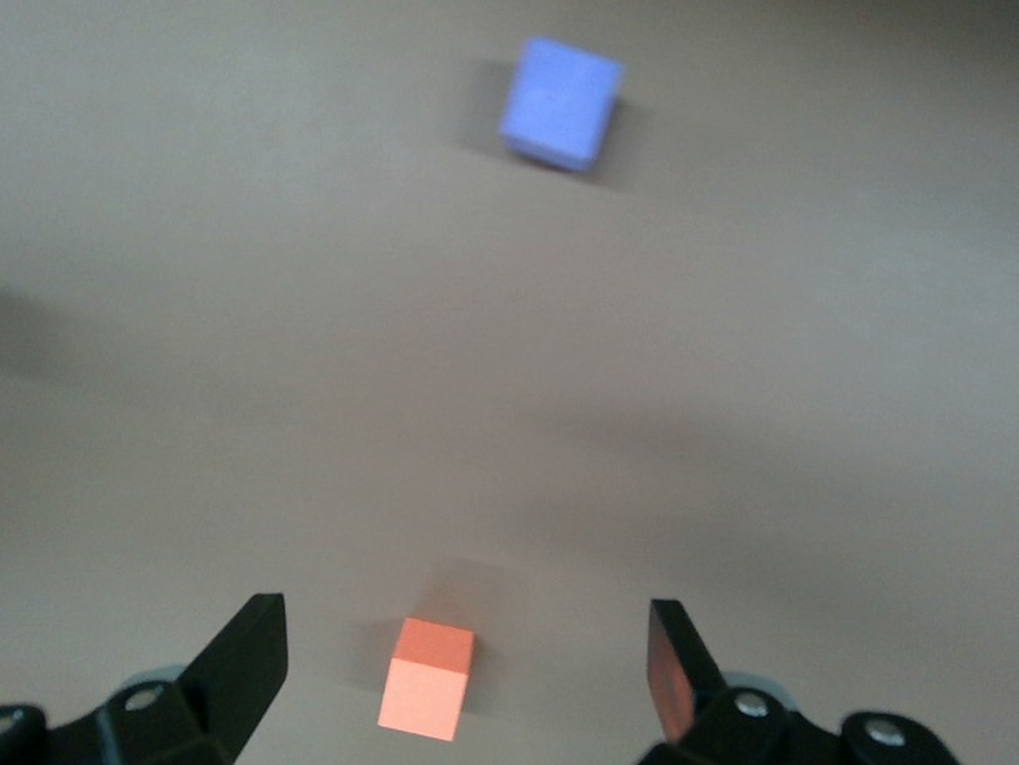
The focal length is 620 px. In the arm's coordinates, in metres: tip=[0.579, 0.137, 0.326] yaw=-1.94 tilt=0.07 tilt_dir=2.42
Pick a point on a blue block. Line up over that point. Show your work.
Blue block: pixel (564, 88)
Spot straight below the gripper: (506, 383)
Gap right in the picture ≈ 0.042 m
Gap up in the picture ≈ 0.201 m
Picture right, in the arm's axes = (cos(yaw), sin(yaw)) = (cos(-1.94), sin(-1.94)) = (-0.361, -0.933)
Picture up, in the arm's axes = (-sin(yaw), cos(yaw)) = (0.933, -0.361)
Move = gap right × picture right + gap up × picture up = 0.042 × (-0.361, -0.933) + 0.201 × (0.933, -0.361) = (0.172, -0.112) m
New position = tip + move = (0.579, 0.137) + (0.172, -0.112) = (0.751, 0.025) m
Length of the move = √(0.172² + (-0.112)²) = 0.205 m
Lined up already (within 0.02 m)? 0.205 ≥ 0.02, so no
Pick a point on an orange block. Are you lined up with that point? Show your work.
Orange block: pixel (430, 665)
Spot straight below the gripper: (506, 383)
Gap right in the picture ≈ -0.062 m
Gap up in the picture ≈ -0.216 m
Picture right, in the arm's axes = (cos(yaw), sin(yaw)) = (cos(-1.94), sin(-1.94)) = (-0.361, -0.933)
Picture up, in the arm's axes = (-sin(yaw), cos(yaw)) = (0.933, -0.361)
Move = gap right × picture right + gap up × picture up = -0.062 × (-0.361, -0.933) + (-0.216) × (0.933, -0.361) = (-0.179, 0.136) m
New position = tip + move = (0.579, 0.137) + (-0.179, 0.136) = (0.400, 0.273) m
Length of the move = √((-0.179)² + 0.136²) = 0.225 m
Lined up (within 0.02 m)? 0.225 ≥ 0.02, so no
